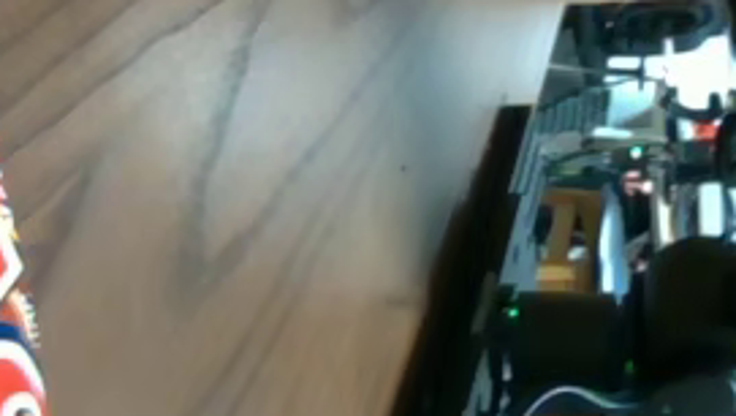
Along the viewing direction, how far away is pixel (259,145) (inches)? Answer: 11.2 inches
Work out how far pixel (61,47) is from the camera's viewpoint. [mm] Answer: 203 millimeters
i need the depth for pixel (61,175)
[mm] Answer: 201 millimeters
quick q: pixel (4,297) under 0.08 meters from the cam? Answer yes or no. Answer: No
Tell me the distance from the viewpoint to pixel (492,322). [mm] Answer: 429 millimeters
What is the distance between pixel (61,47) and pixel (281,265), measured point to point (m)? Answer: 0.113 meters
